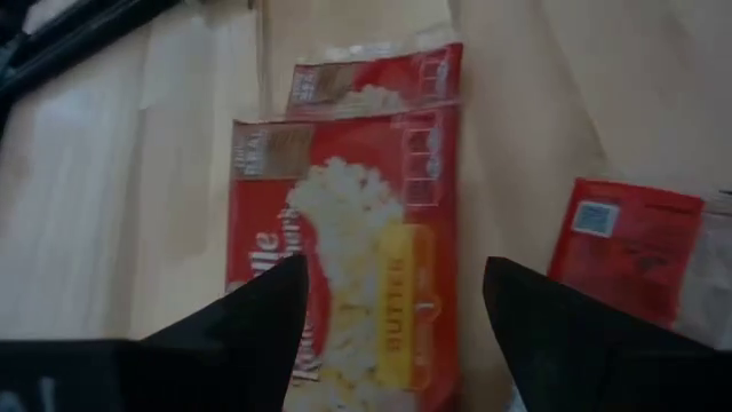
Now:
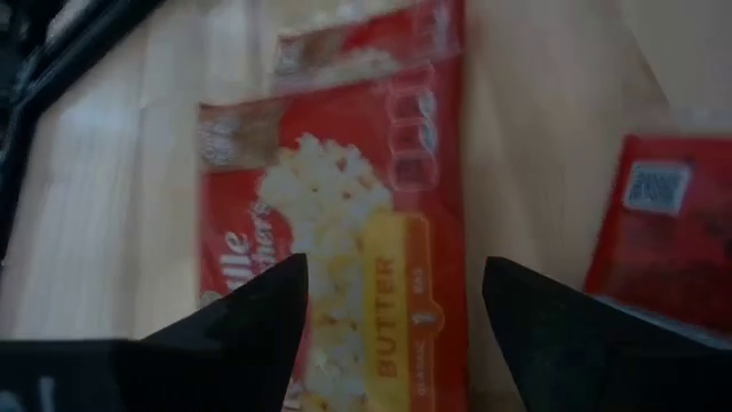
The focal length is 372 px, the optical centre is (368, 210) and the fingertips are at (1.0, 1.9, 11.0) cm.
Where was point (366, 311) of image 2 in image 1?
[378, 300]
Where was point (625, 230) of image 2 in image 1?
[573, 247]
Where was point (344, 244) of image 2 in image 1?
[363, 246]
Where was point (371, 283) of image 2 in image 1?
[383, 277]
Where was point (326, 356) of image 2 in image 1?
[343, 336]
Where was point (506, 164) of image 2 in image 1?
[487, 190]
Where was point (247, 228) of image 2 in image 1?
[277, 230]
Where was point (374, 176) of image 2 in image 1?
[390, 194]
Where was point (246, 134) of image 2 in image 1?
[277, 151]
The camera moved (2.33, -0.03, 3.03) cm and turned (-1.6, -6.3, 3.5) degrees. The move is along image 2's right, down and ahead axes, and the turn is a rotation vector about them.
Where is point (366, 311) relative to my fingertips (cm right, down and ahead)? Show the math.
Match in image 1: (378, 300)
Lens distortion: small
Corrected for the turn = (378, 300) rotated by (1.6, 6.3, -3.5) degrees = (424, 288)
Parallax in x = 424 - 366 = 58 px
Pixels from centre = 424 - 368 = 56 px
Depth = (focal length · move right - pixels from centre · move ahead) / parallax = (372 · 2.33 - 56 · 3.03) / 58 = (866.76 - 169.68) / 58 = 697.08 / 58 = 12.0 cm
Right of the camera = (x - centre x) · depth / focal length = (366 - 368) · 12.0 / 372 = -0.1 cm
Down from the camera = (y - centre y) · depth / focal length = (311 - 210) · 12.0 / 372 = 3.3 cm
From the fingertips = (right, down, depth) - fingertips = (-0.1, 3.3, 12.0) - (1.0, 1.9, 11.0) = (-1.1, 1.4, 1.0) cm
Would the fingertips close on that exact spot? maybe
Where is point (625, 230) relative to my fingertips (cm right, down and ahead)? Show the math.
Match in image 1: (573, 247)
Lens distortion: small
Corrected for the turn = (573, 247) rotated by (1.6, 6.3, -3.5) degrees = (631, 224)
Parallax in x = 631 - 625 = 6 px, too small to triangulate
Depth ≈ 10.7 cm
Right of the camera = (x - centre x) · depth / focal length = (625 - 368) · 10.7 / 372 = 7.4 cm
Down from the camera = (y - centre y) · depth / focal length = (230 - 210) · 10.7 / 372 = 0.6 cm
From the fingertips = (right, down, depth) - fingertips = (7.4, 0.6, 10.7) - (1.0, 1.9, 11.0) = (6.4, -1.3, -0.3) cm
Would the fingertips close on that exact spot? no
